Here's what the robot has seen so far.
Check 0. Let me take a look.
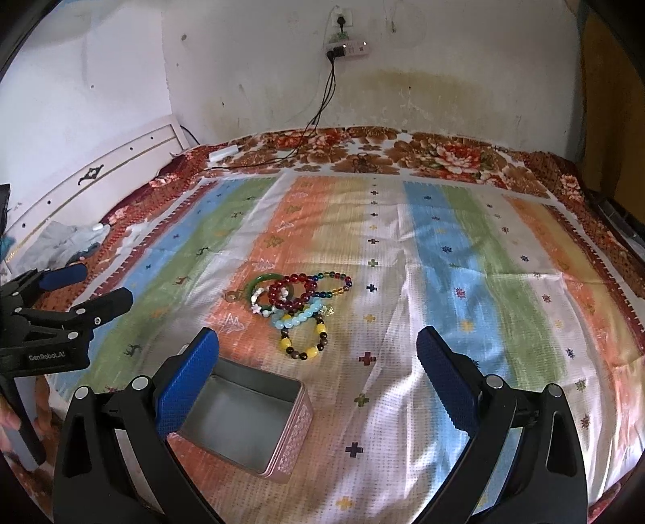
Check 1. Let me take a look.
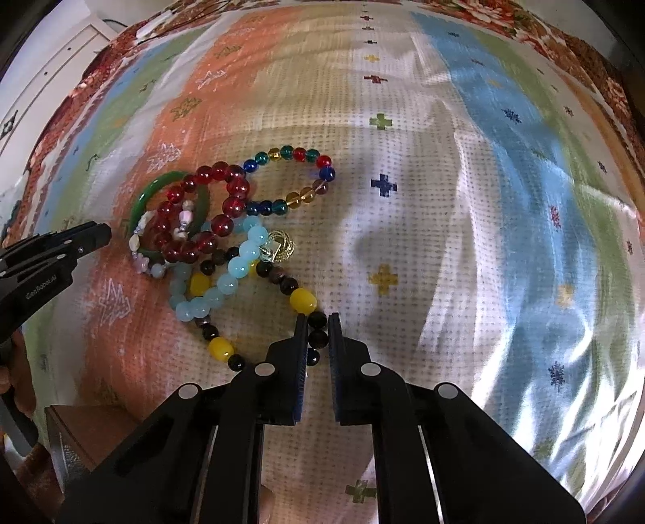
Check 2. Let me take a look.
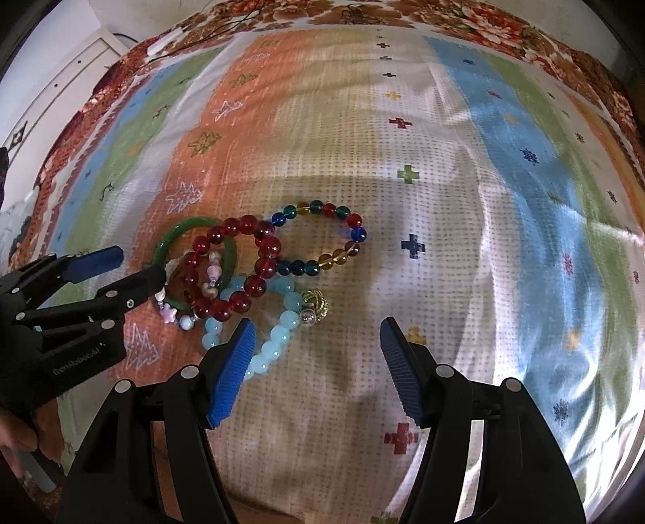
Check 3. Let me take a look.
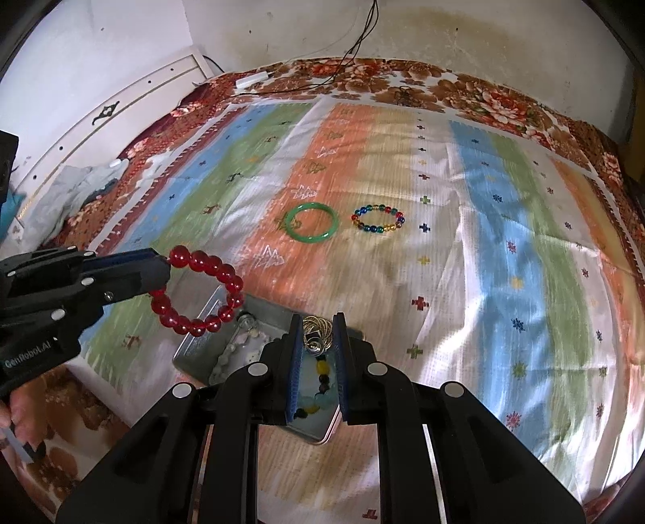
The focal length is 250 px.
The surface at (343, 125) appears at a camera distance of 50.7cm.
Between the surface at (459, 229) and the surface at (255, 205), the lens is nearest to the surface at (459, 229).
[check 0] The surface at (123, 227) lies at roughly 60.1cm from the camera.
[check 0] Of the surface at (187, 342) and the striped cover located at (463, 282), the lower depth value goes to the surface at (187, 342).
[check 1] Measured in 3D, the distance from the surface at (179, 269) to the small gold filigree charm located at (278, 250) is 6.7cm.
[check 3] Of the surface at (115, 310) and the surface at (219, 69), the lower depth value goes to the surface at (115, 310).
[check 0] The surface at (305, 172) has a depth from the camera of 76.1cm.
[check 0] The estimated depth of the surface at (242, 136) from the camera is 106.9cm.
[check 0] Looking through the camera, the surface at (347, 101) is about 86.6cm away.
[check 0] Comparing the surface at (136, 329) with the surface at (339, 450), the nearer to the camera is the surface at (339, 450).
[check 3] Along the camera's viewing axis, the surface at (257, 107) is 64.5cm out.
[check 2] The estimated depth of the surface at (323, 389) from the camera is 12.6cm.
